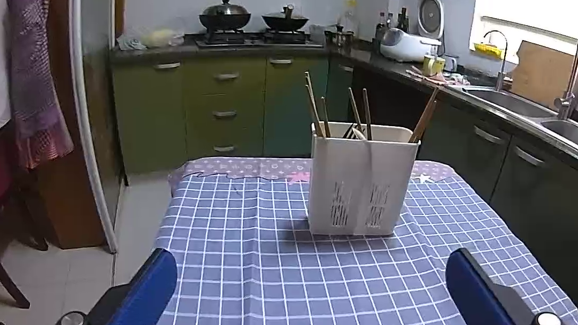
- I'm curious how wide the white utensil holder is. (Unit: mm)
- Just about 140 mm.
- Give the depth of the white utensil holder relative to the camera. (Unit: mm)
- That's 448 mm.
- Give me the depth of the blue checked cloth. (Unit: mm)
- Maybe 385 mm.
